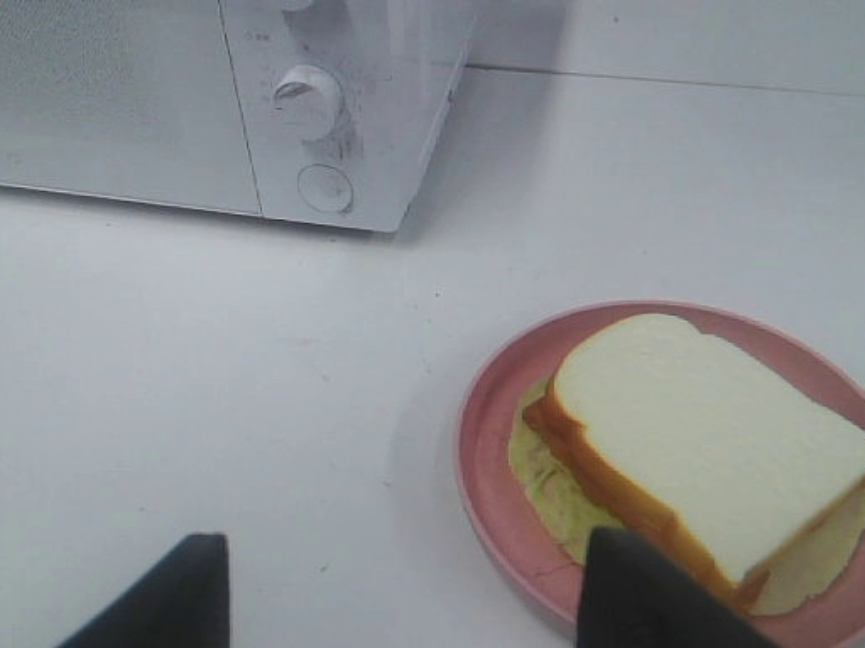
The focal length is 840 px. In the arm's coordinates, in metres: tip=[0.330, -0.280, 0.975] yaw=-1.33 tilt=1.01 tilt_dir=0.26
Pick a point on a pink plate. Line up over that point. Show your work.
Pink plate: at (833, 620)
Spot straight below the gripper: below the picture
Gap right in the picture ~ 0.177 m
Gap up in the picture ~ 0.083 m
Picture right, in the arm's axes = (cos(yaw), sin(yaw)) = (cos(-1.33), sin(-1.33)) = (0.238, -0.971)
Picture up, in the arm's axes = (-sin(yaw), cos(yaw)) = (0.971, 0.238)
Move = gap right * picture right + gap up * picture up = 0.177 * (0.238, -0.971) + 0.083 * (0.971, 0.238) = (0.123, -0.152) m
Target = tip + move = (0.330, -0.280) + (0.123, -0.152) = (0.453, -0.432) m
Length of the move = sqrt(0.123**2 + (-0.152)**2) = 0.196 m
Lined up before moving (within 0.02 m)? 0.196 >= 0.02, so no
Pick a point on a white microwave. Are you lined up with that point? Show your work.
White microwave: at (296, 110)
Spot straight below the gripper: below the picture
Gap right in the picture ~ -0.058 m
Gap up in the picture ~ 0.351 m
Picture right, in the arm's axes = (cos(yaw), sin(yaw)) = (cos(-1.33), sin(-1.33)) = (0.238, -0.971)
Picture up, in the arm's axes = (-sin(yaw), cos(yaw)) = (0.971, 0.238)
Move = gap right * picture right + gap up * picture up = -0.058 * (0.238, -0.971) + 0.351 * (0.971, 0.238) = (0.327, 0.140) m
Target = tip + move = (0.330, -0.280) + (0.327, 0.140) = (0.657, -0.140) m
Length of the move = sqrt(0.327**2 + 0.140**2) = 0.356 m
Lined up (within 0.02 m)? 0.356 >= 0.02, so no
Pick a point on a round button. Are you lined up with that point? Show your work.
Round button: at (326, 193)
Spot straight below the gripper: below the picture
Gap right in the picture ~ -0.047 m
Gap up in the picture ~ 0.361 m
Picture right, in the arm's axes = (cos(yaw), sin(yaw)) = (cos(-1.33), sin(-1.33)) = (0.238, -0.971)
Picture up, in the arm's axes = (-sin(yaw), cos(yaw)) = (0.971, 0.238)
Move = gap right * picture right + gap up * picture up = -0.047 * (0.238, -0.971) + 0.361 * (0.971, 0.238) = (0.339, 0.132) m
Target = tip + move = (0.330, -0.280) + (0.339, 0.132) = (0.669, -0.148) m
Length of the move = sqrt(0.339**2 + 0.132**2) = 0.364 m
Lined up (within 0.02 m)? 0.364 >= 0.02, so no
